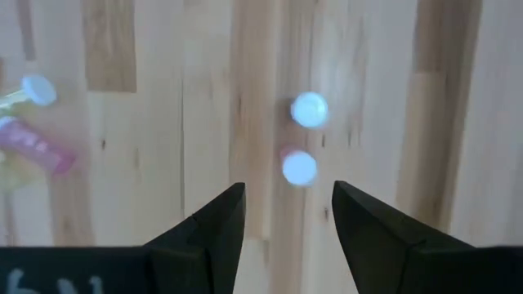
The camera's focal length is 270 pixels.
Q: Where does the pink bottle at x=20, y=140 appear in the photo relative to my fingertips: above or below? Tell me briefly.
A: In the photo, the pink bottle at x=20, y=140 is above the fingertips.
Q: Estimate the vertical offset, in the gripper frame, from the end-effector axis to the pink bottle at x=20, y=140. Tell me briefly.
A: It's 2.4 cm down in the gripper's frame.
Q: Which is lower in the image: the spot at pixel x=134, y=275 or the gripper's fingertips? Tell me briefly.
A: In the image, the spot at pixel x=134, y=275 appears lower than the gripper's fingertips.
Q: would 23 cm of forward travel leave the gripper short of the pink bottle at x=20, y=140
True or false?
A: False
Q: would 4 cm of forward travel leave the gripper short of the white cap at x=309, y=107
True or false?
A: True
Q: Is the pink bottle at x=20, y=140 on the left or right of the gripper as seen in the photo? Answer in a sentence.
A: Aligning the TCP with the pink bottle at x=20, y=140 requires a shift to the left.
